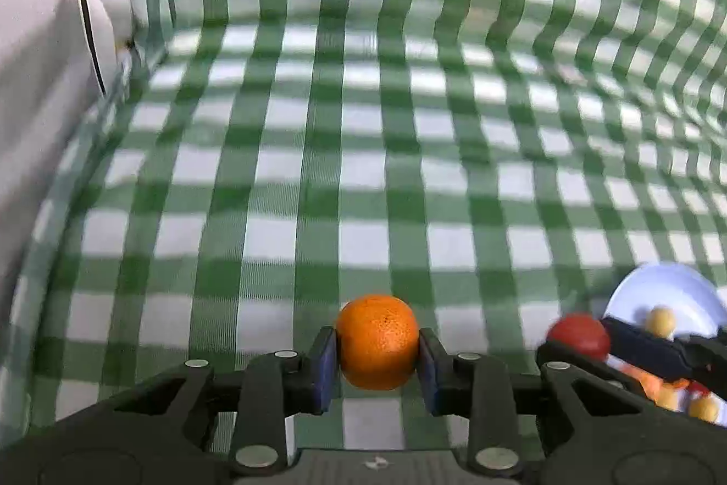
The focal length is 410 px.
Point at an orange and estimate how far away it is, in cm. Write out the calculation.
Position in the image: (376, 329)
Edge pixels: (377, 295), (377, 389)
Span in pixels = 389 - 295 = 94 px
Real span ~ 3.5 cm
Distance = focal length * real span / span in pixels = 410 * 3.5 / 94 = 15.3 cm
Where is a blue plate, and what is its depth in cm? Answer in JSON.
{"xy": [675, 287], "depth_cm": 27.9}
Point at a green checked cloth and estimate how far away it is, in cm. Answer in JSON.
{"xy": [473, 95], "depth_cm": 36.5}
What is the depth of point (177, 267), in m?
0.234
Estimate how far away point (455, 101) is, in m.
0.357
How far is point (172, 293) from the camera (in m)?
0.225
